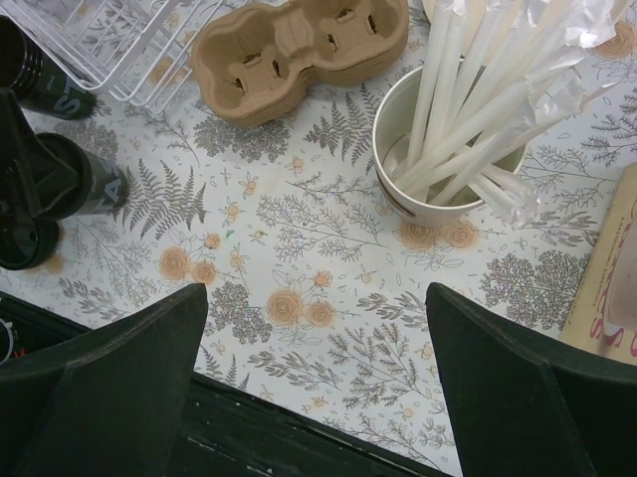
The takeout coffee cup at (x=394, y=114): how far in front of the fingers, along the direction the hand points? Answer in centimetres. Digits only.
20.6
How far is the brown pulp cup carrier from where the fingertips are? Answer in centimetres. Digits only.
35.7
Right or left: which way to slide the gripper toward the takeout coffee cup at (x=394, y=114)?
right
